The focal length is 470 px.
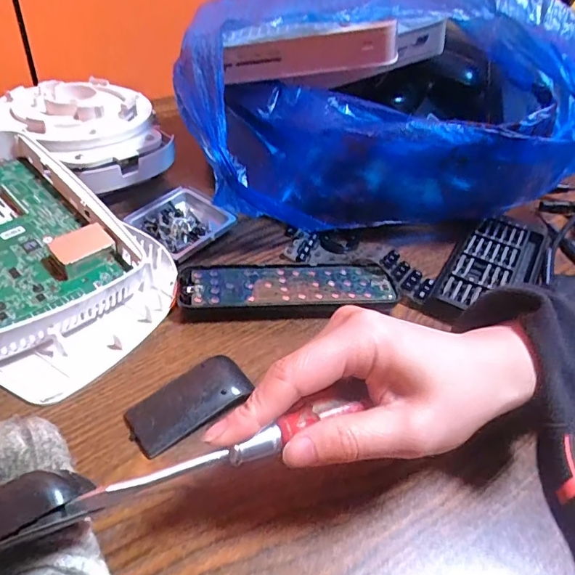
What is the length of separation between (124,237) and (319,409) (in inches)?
7.56

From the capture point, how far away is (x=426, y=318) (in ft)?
1.147

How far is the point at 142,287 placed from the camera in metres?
0.336

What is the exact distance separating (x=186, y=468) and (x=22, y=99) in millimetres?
396

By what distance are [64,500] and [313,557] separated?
119 millimetres

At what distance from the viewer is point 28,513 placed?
15.4cm

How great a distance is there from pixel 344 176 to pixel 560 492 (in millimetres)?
270

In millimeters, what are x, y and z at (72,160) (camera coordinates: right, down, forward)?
(-174, -102, 382)

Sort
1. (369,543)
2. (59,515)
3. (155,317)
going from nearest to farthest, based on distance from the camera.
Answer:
(59,515)
(369,543)
(155,317)

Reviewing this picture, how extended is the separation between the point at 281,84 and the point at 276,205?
11.8cm

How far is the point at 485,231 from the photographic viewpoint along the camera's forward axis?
415 millimetres

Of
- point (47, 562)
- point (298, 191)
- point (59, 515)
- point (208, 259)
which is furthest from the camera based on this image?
point (298, 191)

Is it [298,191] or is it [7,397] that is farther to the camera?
[298,191]

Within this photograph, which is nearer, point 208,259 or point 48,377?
point 48,377

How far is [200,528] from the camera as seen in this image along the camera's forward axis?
0.224 m

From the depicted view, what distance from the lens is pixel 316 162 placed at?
39.9cm

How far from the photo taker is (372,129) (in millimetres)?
370

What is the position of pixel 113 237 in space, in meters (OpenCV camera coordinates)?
(-0.118, -0.034, 0.320)

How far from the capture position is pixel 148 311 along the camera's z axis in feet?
1.057

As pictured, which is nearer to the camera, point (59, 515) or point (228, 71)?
point (59, 515)

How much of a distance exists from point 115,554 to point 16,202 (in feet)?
0.849

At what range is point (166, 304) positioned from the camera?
12.90 inches

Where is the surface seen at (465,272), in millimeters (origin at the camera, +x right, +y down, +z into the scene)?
(141, -12, 375)
